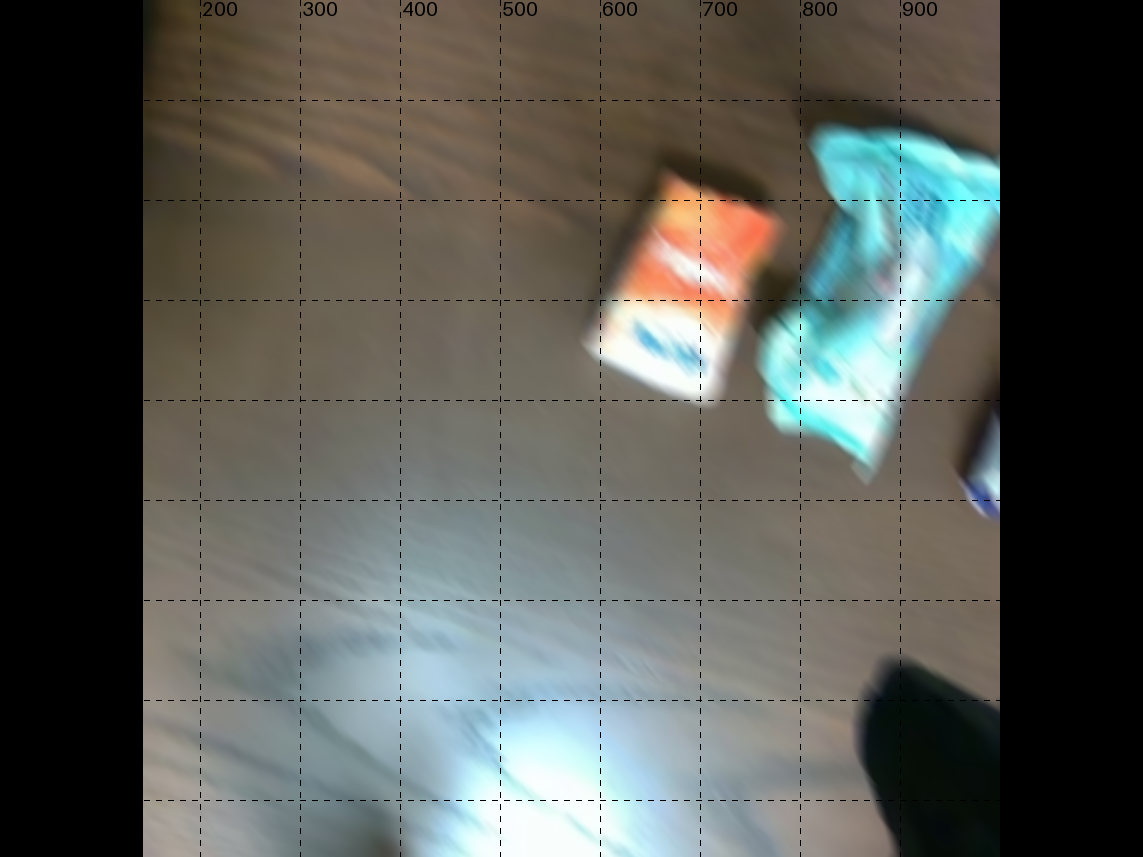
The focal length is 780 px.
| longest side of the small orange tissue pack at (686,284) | 74 millimetres |
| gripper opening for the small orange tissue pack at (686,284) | 46 millimetres |
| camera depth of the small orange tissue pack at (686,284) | 285 millimetres |
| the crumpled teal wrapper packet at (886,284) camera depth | 271 millimetres |
